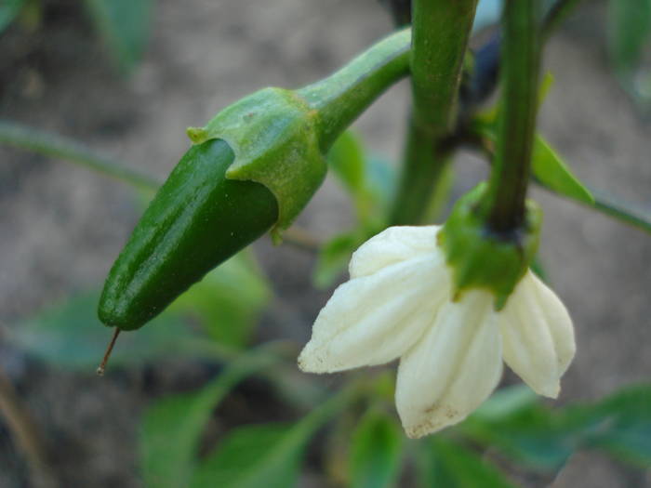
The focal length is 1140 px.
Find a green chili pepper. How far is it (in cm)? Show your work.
Position in the image: (241, 183)
Endpoints: (99, 314), (408, 30)
Size in the image = sqrt((408 - 99)^2 + (314 - 30)^2) = 420 px
True size ≈ 3.7 cm
Depth = focal length * true size / size in the image = 1140 * 3.7 / 420 = 10.0 cm
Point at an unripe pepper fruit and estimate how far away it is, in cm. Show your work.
Position in the image: (184, 234)
Endpoints: (106, 323), (234, 180)
Size in the image = sqrt((234 - 106)^2 + (323 - 180)^2) = 192 px
True size ≈ 1.7 cm
Depth = focal length * true size / size in the image = 1140 * 1.7 / 192 = 10.1 cm
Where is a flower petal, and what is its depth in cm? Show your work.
Position in the image: (377, 316)
Endpoints: (300, 368), (445, 270)
Size in the image = sqrt((445 - 300)^2 + (368 - 270)^2) = 175 px
True size ≈ 1.6 cm
Depth = focal length * true size / size in the image = 1140 * 1.6 / 175 = 10.4 cm
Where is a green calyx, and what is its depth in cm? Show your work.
Position in the image: (272, 146)
Endpoints: (238, 101), (309, 200)
Size in the image = sqrt((309 - 238)^2 + (200 - 101)^2) = 122 px
True size ≈ 1.1 cm
Depth = focal length * true size / size in the image = 1140 * 1.1 / 122 = 10.3 cm
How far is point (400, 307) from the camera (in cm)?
10.1
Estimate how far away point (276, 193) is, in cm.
10.0
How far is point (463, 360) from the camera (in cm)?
10.1
